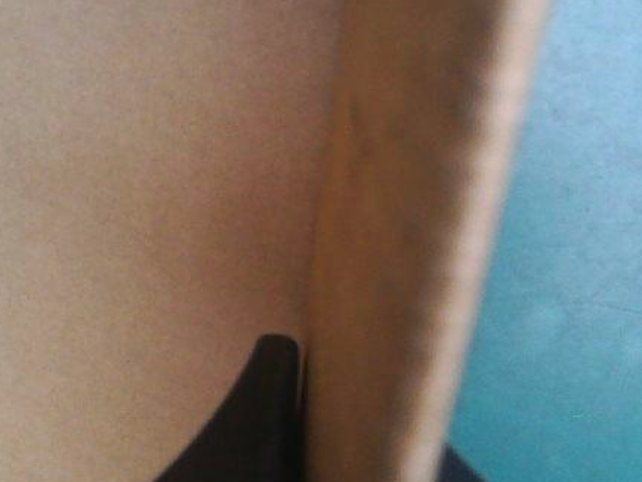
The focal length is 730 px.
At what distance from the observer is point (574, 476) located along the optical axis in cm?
17.6

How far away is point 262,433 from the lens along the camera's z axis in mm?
88

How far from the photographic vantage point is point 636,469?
175 mm

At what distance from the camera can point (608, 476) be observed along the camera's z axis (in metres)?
0.176
